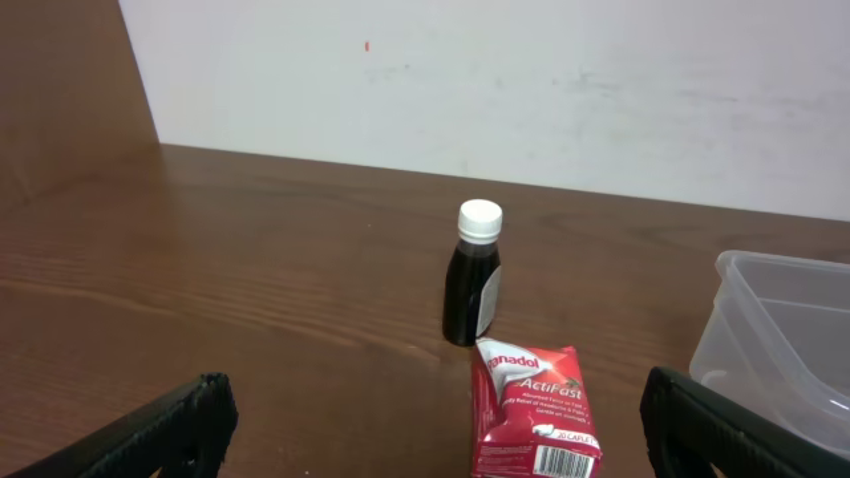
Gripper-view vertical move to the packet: down
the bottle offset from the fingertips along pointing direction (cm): 20
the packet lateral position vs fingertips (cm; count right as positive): +6
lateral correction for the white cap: right
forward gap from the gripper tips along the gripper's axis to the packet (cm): 10
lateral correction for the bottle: right
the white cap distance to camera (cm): 29
